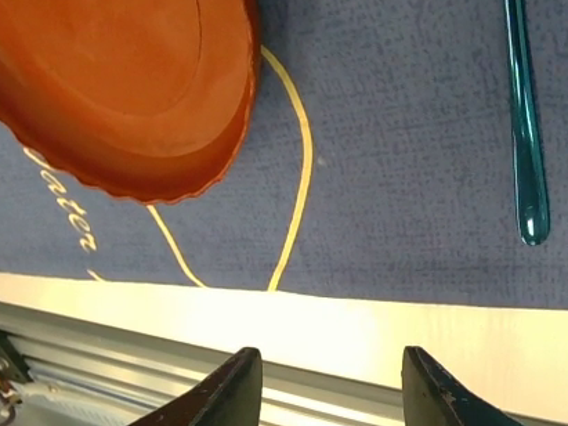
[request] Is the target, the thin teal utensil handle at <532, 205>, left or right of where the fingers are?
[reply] Right.
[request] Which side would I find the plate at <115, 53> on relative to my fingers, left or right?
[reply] Left.
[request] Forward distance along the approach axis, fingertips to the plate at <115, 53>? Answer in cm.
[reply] 13.4 centimeters.
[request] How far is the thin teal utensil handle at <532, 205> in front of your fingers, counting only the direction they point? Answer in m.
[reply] 0.063 meters.
